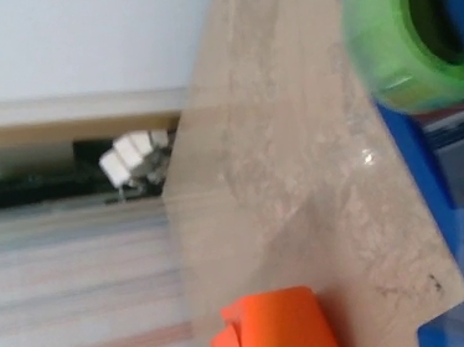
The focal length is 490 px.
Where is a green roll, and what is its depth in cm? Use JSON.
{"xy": [411, 60], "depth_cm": 10.6}
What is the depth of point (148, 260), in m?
0.94
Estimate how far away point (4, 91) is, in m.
0.60
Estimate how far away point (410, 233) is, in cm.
24.3
